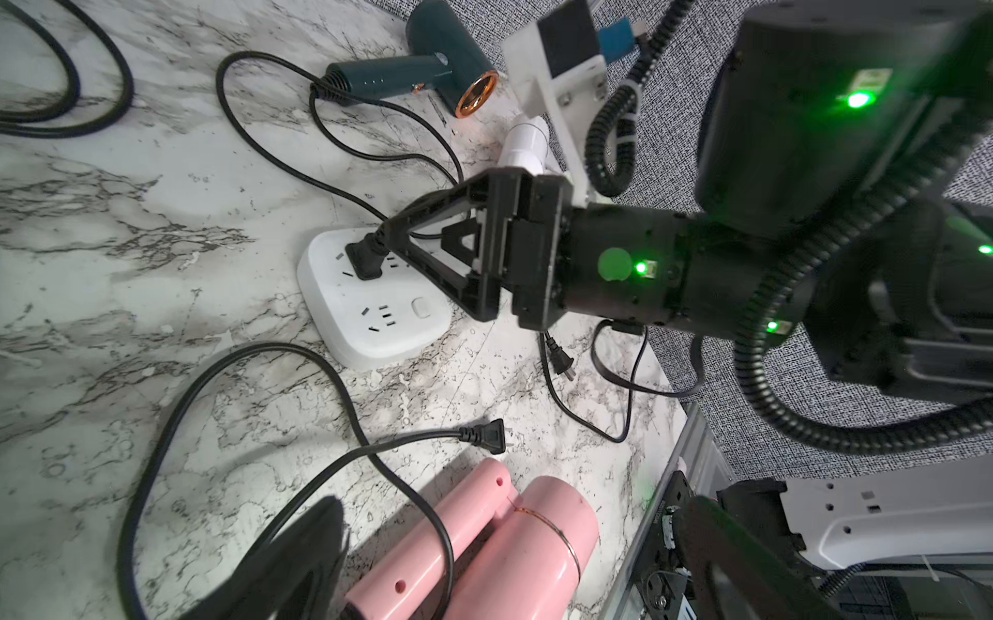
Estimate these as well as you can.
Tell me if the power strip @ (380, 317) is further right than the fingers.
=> nope
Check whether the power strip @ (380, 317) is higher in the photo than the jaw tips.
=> yep
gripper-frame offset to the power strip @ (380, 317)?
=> left 90 mm, down 25 mm, forward 159 mm
